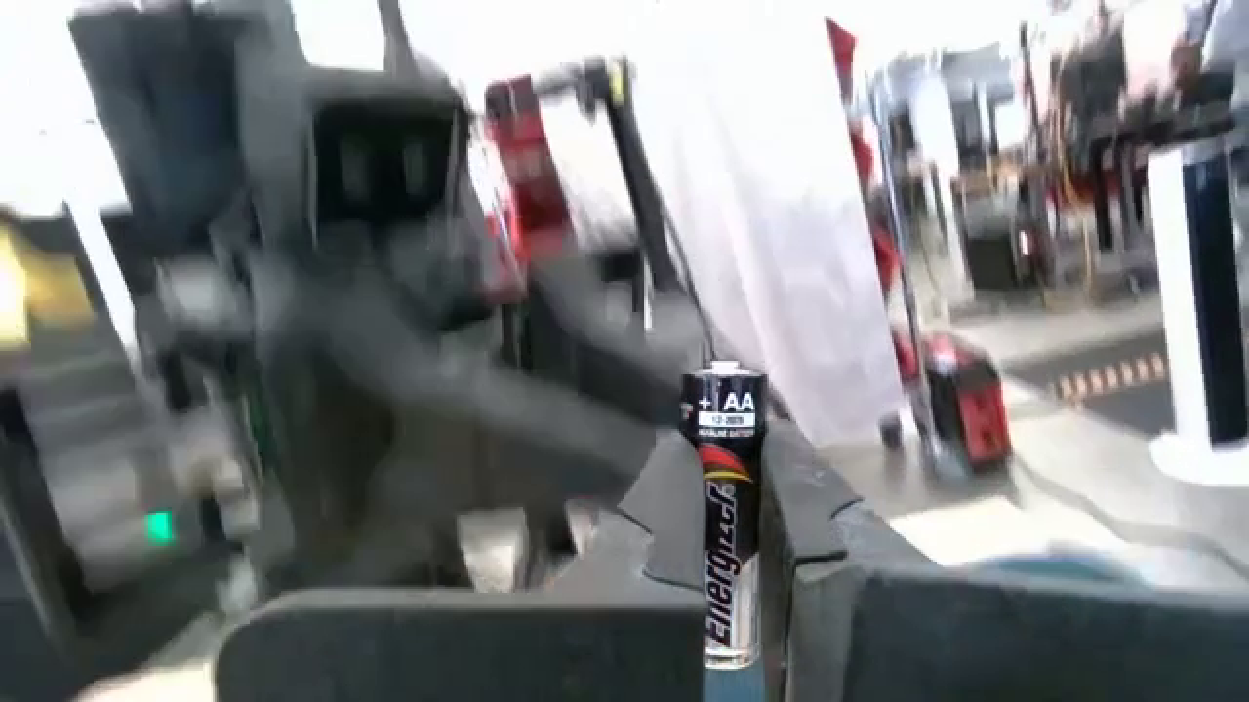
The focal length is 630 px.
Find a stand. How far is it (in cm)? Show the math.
Position in the image: (1203, 451)
Opposite edges: (1198, 141), (1200, 484)
Span in pixels = √((1200 - 1198)² + (484 - 141)²) = 343 px
Real span ≈ 97.4 cm
Distance from the camera = focal length × real span / span in pixels = 630 × 97.4 / 343 = 178.9 cm
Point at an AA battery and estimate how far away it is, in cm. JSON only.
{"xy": [726, 389], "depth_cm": 10.1}
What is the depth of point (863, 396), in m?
1.98
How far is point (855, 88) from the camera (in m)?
1.89
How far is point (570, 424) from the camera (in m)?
0.12
